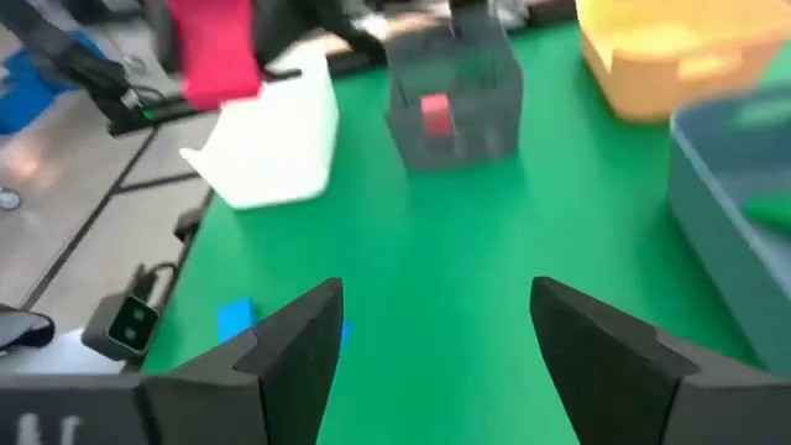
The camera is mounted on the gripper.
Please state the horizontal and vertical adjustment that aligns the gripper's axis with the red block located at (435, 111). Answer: It's 0.023 metres to the right and 0.025 metres up.
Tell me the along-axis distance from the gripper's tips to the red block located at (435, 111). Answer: 0.272 metres more.
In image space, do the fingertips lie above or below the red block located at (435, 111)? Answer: In the photo, the fingertips are below the red block located at (435, 111).
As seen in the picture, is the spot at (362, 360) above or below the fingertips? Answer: In the picture, the spot at (362, 360) is below the fingertips.
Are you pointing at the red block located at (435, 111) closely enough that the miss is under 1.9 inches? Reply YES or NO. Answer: YES
